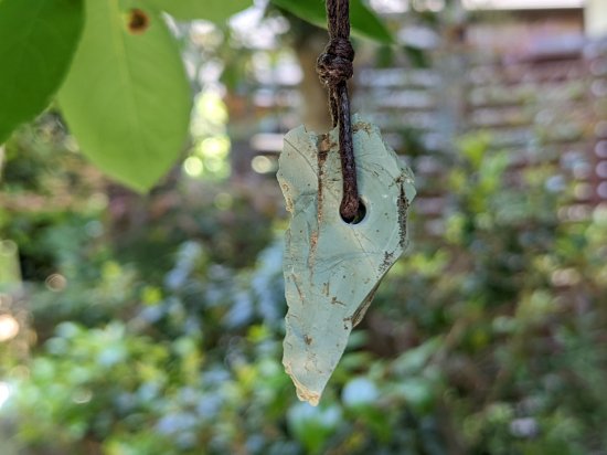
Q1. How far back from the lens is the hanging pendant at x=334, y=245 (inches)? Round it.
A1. 6 in

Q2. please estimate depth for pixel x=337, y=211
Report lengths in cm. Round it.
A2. 16 cm

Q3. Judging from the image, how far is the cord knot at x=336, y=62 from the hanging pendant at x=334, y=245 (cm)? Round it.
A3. 3 cm

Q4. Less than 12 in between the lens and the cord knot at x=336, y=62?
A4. yes

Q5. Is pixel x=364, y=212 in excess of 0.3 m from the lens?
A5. no

